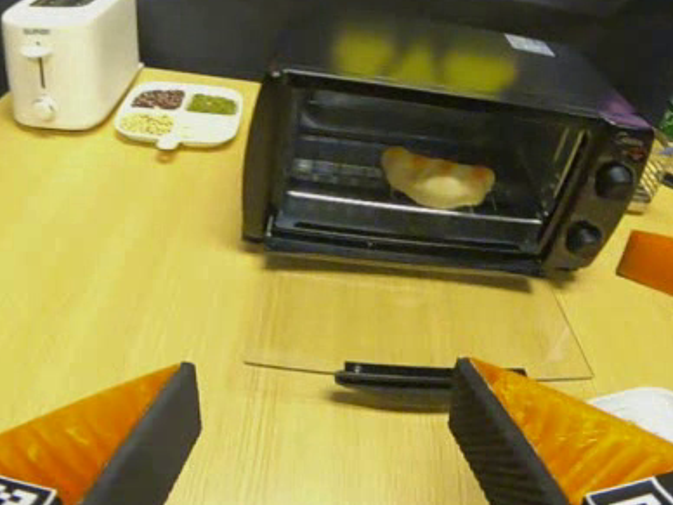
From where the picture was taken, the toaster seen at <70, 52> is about 48.4 cm away.
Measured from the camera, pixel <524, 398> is 13.2 cm away.
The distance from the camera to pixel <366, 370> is 33.8 cm.
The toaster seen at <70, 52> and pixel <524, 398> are 54.5 cm apart.
